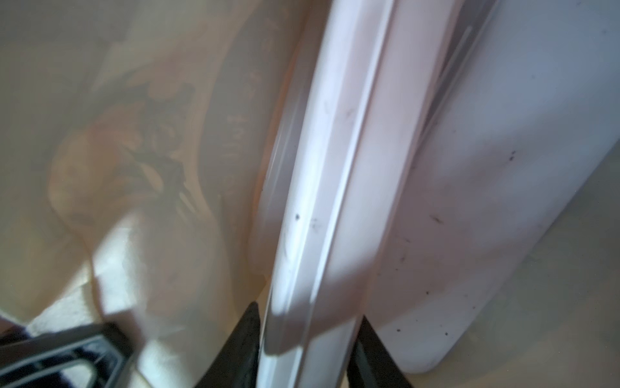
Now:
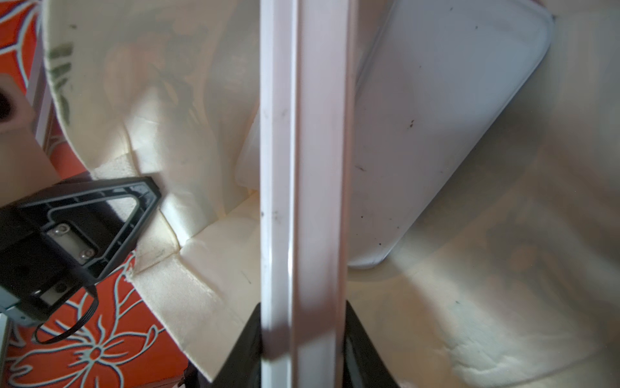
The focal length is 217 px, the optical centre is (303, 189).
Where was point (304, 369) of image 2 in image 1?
moved
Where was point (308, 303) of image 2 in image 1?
moved
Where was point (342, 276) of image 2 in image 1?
moved
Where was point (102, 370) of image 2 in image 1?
out of view
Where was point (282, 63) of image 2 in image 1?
moved
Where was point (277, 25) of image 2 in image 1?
moved
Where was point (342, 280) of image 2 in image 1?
moved
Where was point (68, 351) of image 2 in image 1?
out of view
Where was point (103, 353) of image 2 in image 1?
out of view
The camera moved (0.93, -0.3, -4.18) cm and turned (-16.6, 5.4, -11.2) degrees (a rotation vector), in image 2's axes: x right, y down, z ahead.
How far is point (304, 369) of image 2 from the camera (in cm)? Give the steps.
Match in image 1: it moved, so can't triangulate
Estimated depth: about 6.9 cm
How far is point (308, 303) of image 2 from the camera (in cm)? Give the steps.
Match in image 1: it moved, so can't triangulate
Estimated depth: about 6.7 cm
